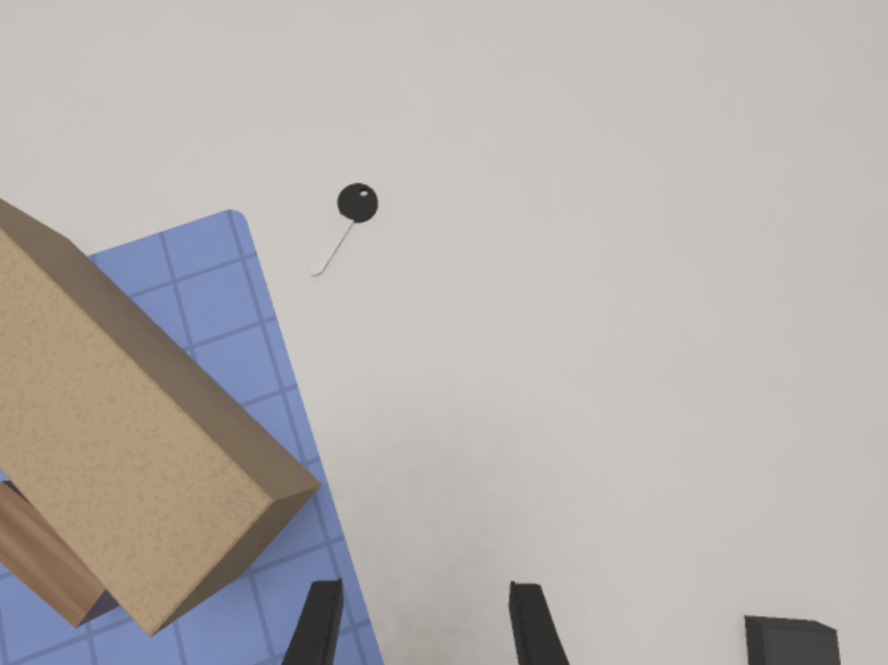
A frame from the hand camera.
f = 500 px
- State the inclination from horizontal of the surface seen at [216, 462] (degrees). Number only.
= 1
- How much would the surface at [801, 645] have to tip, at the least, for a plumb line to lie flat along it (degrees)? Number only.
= 90
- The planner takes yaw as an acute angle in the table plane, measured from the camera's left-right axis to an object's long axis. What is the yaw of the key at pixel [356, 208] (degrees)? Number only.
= 53
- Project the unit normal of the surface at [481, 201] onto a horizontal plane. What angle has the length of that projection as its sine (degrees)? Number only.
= 0
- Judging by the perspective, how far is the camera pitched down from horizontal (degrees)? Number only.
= 76
